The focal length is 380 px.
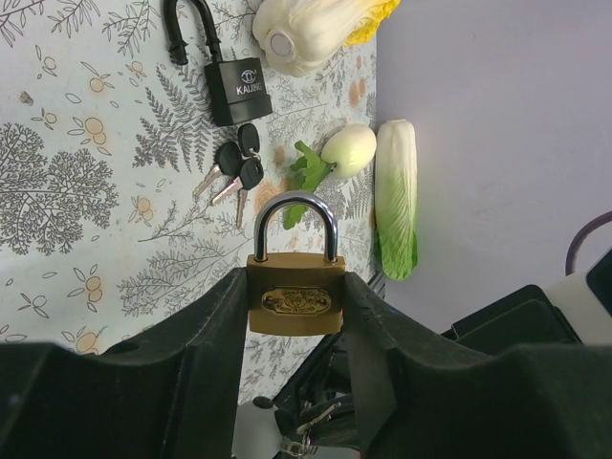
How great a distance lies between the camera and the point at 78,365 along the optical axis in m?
0.03

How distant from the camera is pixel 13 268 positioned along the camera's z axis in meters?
0.19

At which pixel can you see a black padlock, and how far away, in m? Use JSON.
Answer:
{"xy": [234, 86], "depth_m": 0.294}

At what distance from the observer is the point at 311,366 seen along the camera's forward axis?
53.2 centimetres

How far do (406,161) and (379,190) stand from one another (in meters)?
0.07

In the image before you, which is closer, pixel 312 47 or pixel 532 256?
pixel 312 47

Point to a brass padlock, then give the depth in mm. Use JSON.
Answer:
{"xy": [295, 297], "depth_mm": 135}

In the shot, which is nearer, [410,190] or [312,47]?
[312,47]

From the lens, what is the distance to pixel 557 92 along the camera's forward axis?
0.57 meters

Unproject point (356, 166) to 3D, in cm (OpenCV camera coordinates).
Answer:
(7.3, -8.4, 47.8)

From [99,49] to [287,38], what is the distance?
15.8cm

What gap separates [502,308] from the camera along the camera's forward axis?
0.19 m

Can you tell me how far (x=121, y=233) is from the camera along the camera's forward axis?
24.6 centimetres

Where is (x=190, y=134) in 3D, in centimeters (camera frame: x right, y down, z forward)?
(-8.4, -7.6, 29.0)

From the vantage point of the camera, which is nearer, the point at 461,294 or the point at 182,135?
the point at 182,135

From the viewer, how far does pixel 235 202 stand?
0.35 metres

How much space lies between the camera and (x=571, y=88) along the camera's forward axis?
565 millimetres

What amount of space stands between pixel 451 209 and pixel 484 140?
0.444 feet

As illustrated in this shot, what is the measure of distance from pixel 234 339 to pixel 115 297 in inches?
7.84
